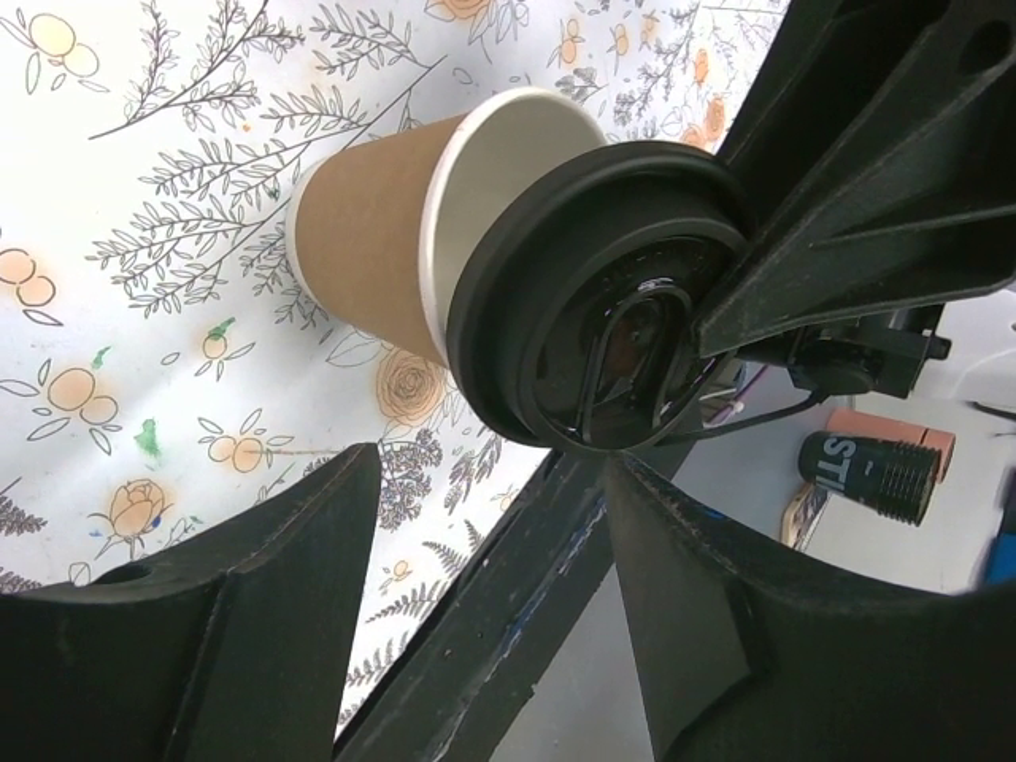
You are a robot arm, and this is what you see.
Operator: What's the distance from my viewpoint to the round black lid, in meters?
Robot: 0.136m
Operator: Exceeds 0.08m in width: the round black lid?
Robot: no
